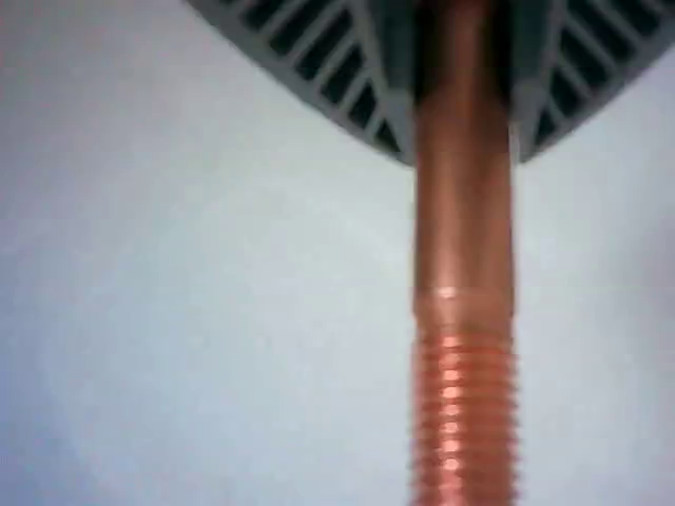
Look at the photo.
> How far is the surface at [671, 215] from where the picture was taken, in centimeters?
The surface at [671, 215] sits about 18.3 centimeters away.
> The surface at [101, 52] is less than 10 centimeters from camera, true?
No
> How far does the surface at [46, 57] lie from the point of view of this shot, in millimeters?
148 millimeters.
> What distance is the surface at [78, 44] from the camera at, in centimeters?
I'd say 14.6 centimeters.
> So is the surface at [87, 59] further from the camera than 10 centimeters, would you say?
Yes
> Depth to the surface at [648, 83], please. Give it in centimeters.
The camera is 15.8 centimeters from the surface at [648, 83].
